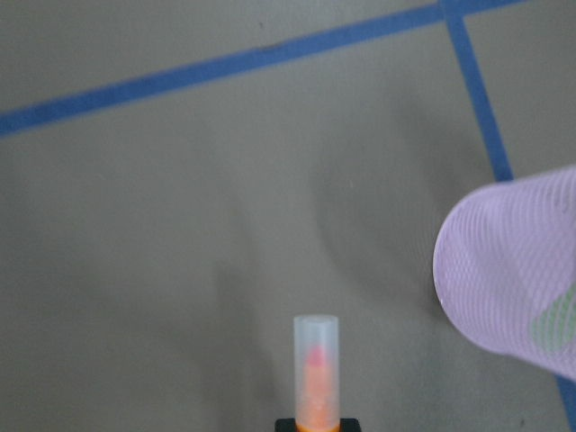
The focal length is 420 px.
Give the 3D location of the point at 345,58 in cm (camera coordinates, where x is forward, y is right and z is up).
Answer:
(25.4, 3.5, 9.7)

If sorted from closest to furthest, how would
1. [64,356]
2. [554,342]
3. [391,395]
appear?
[554,342] → [64,356] → [391,395]

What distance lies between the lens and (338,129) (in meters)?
0.249

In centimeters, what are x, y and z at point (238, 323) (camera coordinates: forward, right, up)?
(23.2, -2.7, -5.9)

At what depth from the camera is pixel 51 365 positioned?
0.219m

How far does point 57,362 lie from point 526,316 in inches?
9.05

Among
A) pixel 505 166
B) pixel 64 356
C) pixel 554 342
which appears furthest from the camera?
pixel 505 166

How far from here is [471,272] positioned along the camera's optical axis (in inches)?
8.55

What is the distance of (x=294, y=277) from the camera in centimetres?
23.9

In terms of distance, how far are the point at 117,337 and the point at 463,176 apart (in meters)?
0.222

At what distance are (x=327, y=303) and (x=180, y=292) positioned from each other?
83 millimetres

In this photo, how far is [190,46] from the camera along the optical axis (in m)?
0.242

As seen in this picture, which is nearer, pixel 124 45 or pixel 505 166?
pixel 124 45

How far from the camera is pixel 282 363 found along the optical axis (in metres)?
0.234

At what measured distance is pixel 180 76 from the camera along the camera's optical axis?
0.240 metres

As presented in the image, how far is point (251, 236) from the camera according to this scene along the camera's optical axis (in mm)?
238

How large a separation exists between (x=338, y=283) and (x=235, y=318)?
0.062 meters

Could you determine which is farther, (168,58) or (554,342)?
(168,58)

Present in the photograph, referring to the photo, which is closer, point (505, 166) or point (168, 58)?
point (168, 58)

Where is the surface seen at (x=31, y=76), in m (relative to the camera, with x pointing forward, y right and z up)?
(0.229, -0.141, 0.078)

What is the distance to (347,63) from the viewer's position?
253mm

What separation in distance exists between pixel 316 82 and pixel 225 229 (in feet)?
0.337

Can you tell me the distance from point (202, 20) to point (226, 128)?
66 mm
